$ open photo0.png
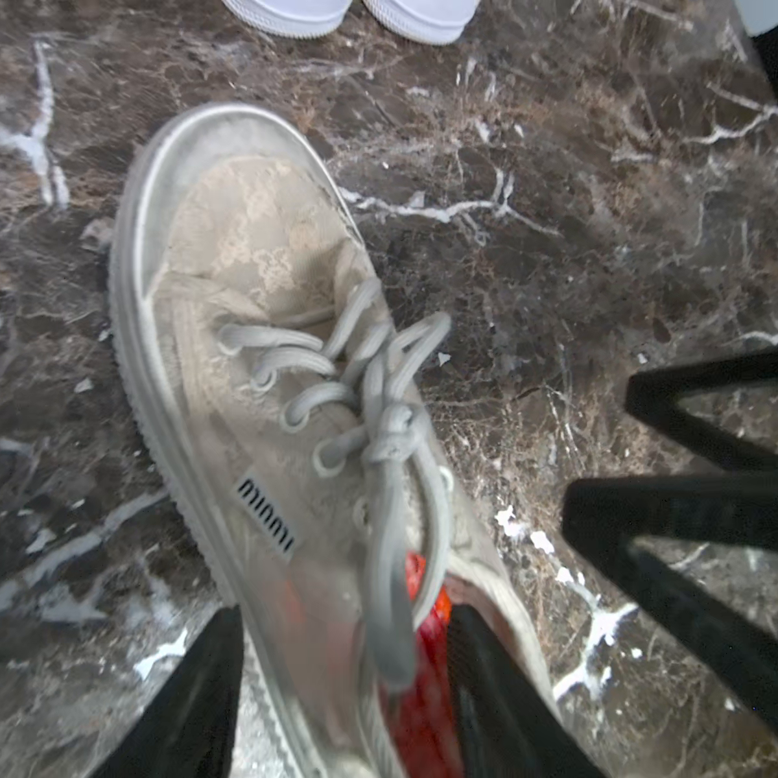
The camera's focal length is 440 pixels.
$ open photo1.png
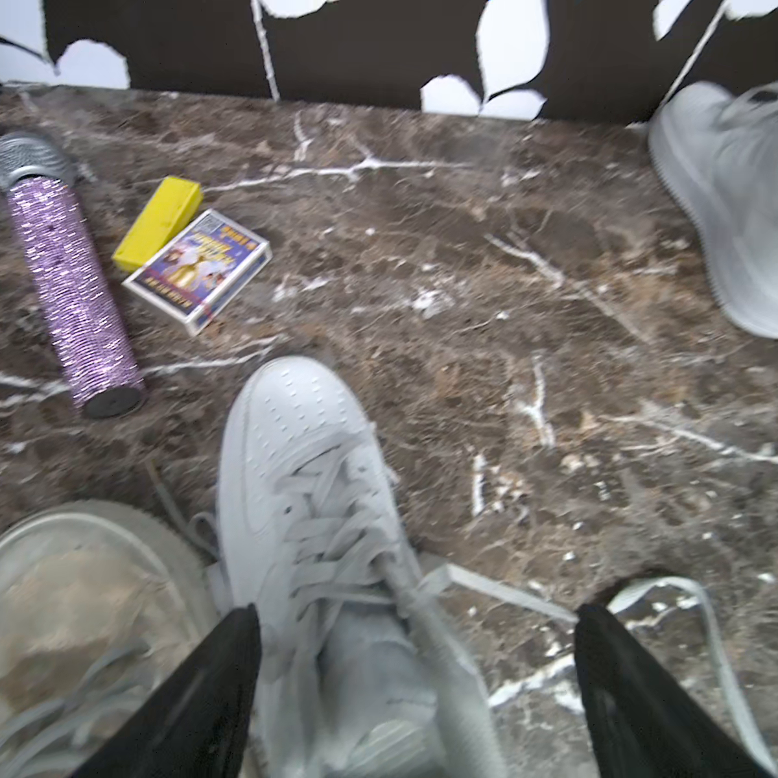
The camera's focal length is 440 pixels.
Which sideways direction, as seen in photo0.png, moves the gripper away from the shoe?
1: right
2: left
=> 1
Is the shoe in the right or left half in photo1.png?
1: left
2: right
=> 2
